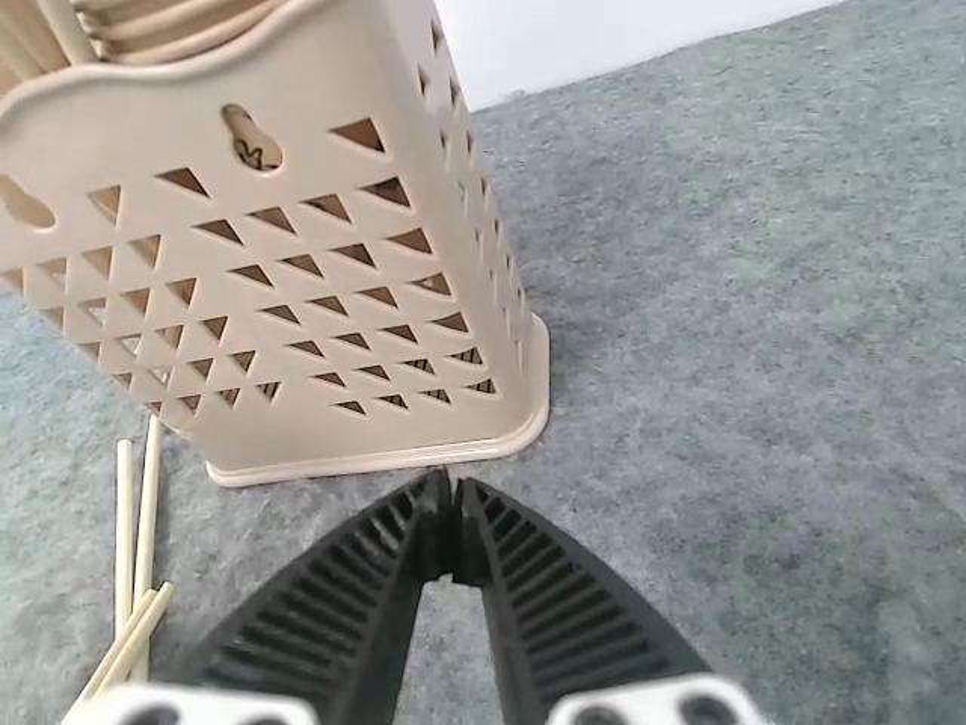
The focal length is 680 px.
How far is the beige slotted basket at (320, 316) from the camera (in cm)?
21.0
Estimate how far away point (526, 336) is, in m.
0.25
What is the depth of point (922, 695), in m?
0.16
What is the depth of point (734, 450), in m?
0.22
